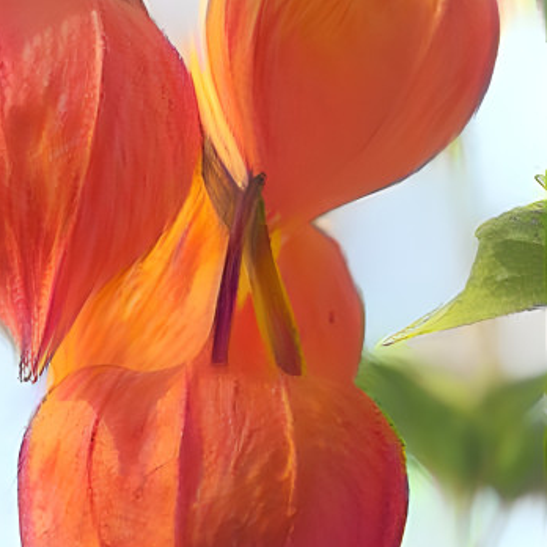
Q: The plant stem near 233,269 — how long is it? Roughly is fine.
A: 1 in
Q: Give me the depth of the red-tinged husk near 27,148. Roughly is fine.
A: 8 in
Q: From where this photo was taken, how far away is the plant stem near 233,269? Roughly is fine.
A: 9 in
